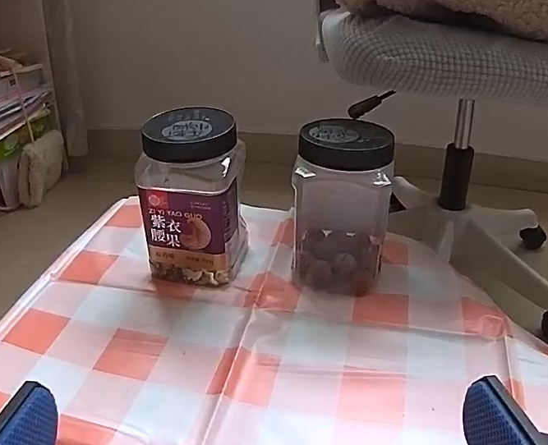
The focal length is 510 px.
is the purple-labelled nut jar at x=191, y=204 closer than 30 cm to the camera no
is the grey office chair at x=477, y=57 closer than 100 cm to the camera yes
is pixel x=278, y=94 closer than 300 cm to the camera yes
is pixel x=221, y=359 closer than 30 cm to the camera no
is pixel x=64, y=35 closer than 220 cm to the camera yes
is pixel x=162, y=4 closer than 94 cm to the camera no
